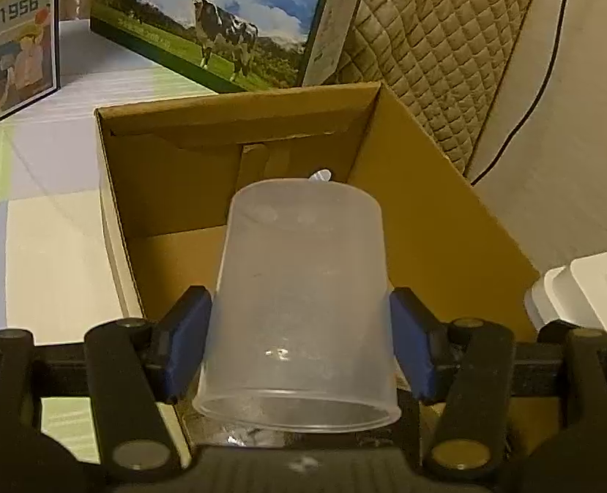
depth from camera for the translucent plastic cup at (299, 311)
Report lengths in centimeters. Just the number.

13.1

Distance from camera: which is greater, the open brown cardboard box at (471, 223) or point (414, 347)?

open brown cardboard box at (471, 223)

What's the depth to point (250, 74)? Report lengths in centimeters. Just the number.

51.4

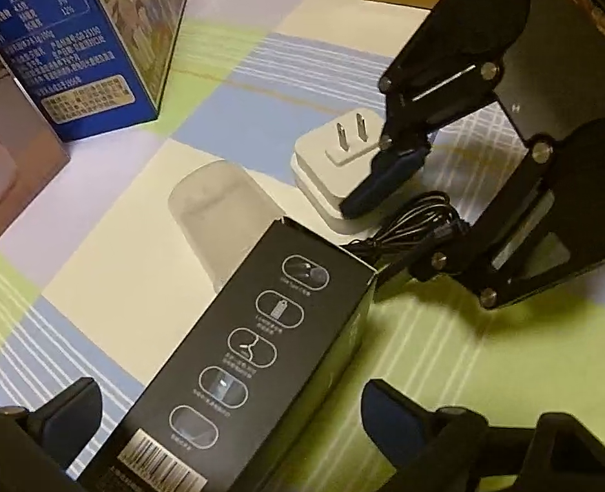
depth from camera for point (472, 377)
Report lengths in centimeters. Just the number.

20.9

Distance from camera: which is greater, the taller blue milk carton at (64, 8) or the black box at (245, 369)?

taller blue milk carton

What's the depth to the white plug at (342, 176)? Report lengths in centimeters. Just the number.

25.3

